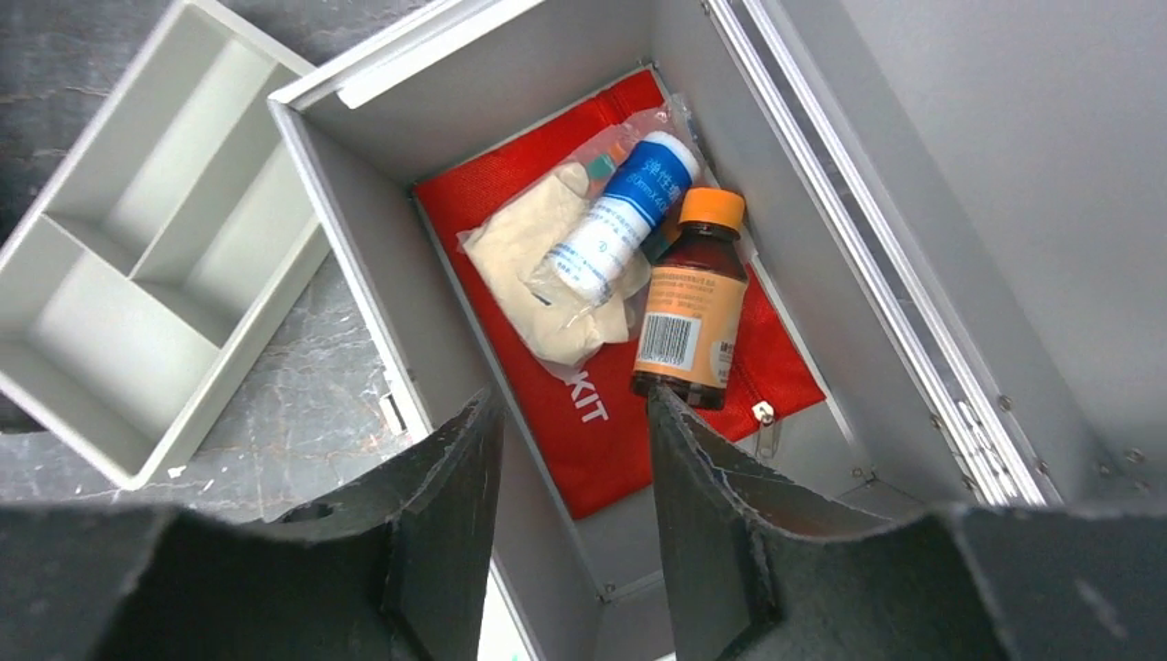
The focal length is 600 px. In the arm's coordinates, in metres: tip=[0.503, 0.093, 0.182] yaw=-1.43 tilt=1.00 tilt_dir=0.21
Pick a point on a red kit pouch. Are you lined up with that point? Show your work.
Red kit pouch: at (606, 427)
Where the gripper would land if it went straight down: (610, 397)
Error right in the picture ≈ -0.002 m
Error up in the picture ≈ -0.015 m
Picture right, in the arm's axes = (cos(yaw), sin(yaw)) = (cos(-1.43), sin(-1.43)) = (0.140, -0.990)
Picture up, in the arm's axes = (-sin(yaw), cos(yaw)) = (0.990, 0.140)
Move = error right · picture right + error up · picture up = -0.002 · (0.140, -0.990) + (-0.015) · (0.990, 0.140) = (-0.015, 0.000) m
Goal = tip + move = (0.503, 0.093) + (-0.015, 0.000) = (0.488, 0.093) m
Distance to move = √((-0.015)² + 0.000²) = 0.015 m
Lined up (within 0.02 m)? 0.015 < 0.02, so yes
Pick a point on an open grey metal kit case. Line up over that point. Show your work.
Open grey metal kit case: at (413, 289)
Where the gripper would land if it went straight down: (610, 397)
Error right in the picture ≈ -0.080 m
Error up in the picture ≈ 0.046 m
Picture right, in the arm's axes = (cos(yaw), sin(yaw)) = (cos(-1.43), sin(-1.43)) = (0.140, -0.990)
Picture up, in the arm's axes = (-sin(yaw), cos(yaw)) = (0.990, 0.140)
Move = error right · picture right + error up · picture up = -0.080 · (0.140, -0.990) + 0.046 · (0.990, 0.140) = (0.034, 0.086) m
Goal = tip + move = (0.503, 0.093) + (0.034, 0.086) = (0.537, 0.179) m
Distance to move = √(0.034² + 0.086²) = 0.092 m
Lined up before the move (within 0.02 m)? 0.092 ≥ 0.02, so no
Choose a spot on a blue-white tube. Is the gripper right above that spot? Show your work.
Blue-white tube: at (622, 207)
Where the gripper would land if it went straight down: (610, 397)
Error right in the picture ≈ 0.009 m
Error up in the picture ≈ 0.084 m
Picture right, in the arm's axes = (cos(yaw), sin(yaw)) = (cos(-1.43), sin(-1.43)) = (0.140, -0.990)
Picture up, in the arm's axes = (-sin(yaw), cos(yaw)) = (0.990, 0.140)
Move = error right · picture right + error up · picture up = 0.009 · (0.140, -0.990) + 0.084 · (0.990, 0.140) = (0.084, 0.003) m
Goal = tip + move = (0.503, 0.093) + (0.084, 0.003) = (0.587, 0.096) m
Distance to move = √(0.084² + 0.003²) = 0.084 m
Lined up (within 0.02 m)? 0.084 ≥ 0.02, so no
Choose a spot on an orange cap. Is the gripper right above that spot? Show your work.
Orange cap: at (713, 208)
Where the gripper would land if it went straight down: (610, 397)
Error right in the picture ≈ 0.049 m
Error up in the picture ≈ 0.085 m
Picture right, in the arm's axes = (cos(yaw), sin(yaw)) = (cos(-1.43), sin(-1.43)) = (0.140, -0.990)
Picture up, in the arm's axes = (-sin(yaw), cos(yaw)) = (0.990, 0.140)
Move = error right · picture right + error up · picture up = 0.049 · (0.140, -0.990) + 0.085 · (0.990, 0.140) = (0.091, -0.037) m
Goal = tip + move = (0.503, 0.093) + (0.091, -0.037) = (0.594, 0.056) m
Distance to move = √(0.091² + (-0.037)²) = 0.098 m
Lined up (within 0.02 m)? 0.098 ≥ 0.02, so no
